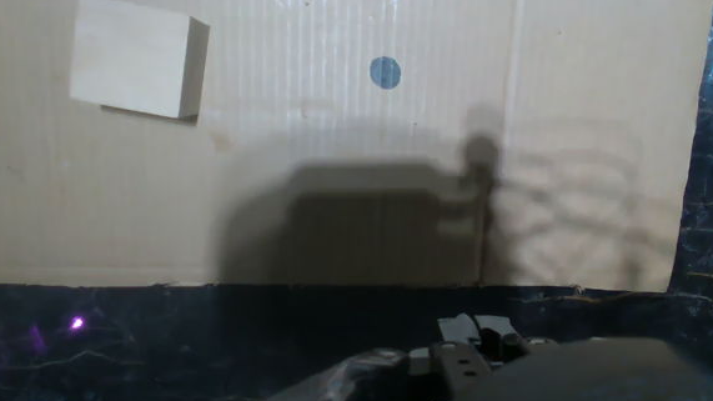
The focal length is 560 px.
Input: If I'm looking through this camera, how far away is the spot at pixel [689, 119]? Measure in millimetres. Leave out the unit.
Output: 408
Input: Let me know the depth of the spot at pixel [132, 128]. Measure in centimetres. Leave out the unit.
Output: 38.7
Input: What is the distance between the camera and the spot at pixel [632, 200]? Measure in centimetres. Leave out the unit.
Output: 41.8
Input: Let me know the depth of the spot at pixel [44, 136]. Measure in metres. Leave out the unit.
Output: 0.385
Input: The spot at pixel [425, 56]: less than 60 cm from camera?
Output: Yes
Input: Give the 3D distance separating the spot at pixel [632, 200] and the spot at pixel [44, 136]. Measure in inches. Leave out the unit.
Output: 16.4
